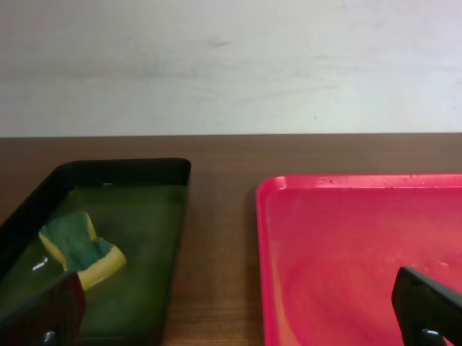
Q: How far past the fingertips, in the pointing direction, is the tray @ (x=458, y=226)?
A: Estimated 24.0 cm.
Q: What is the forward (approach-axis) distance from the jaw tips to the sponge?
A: Approx. 16.7 cm.
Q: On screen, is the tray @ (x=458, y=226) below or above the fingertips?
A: In the picture, the tray @ (x=458, y=226) is above the fingertips.
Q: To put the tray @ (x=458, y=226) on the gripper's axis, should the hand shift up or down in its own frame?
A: Shift down.
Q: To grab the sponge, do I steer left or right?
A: For the sponge, it's left.
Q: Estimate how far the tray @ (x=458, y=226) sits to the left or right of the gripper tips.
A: 26.2 cm right, roughly.
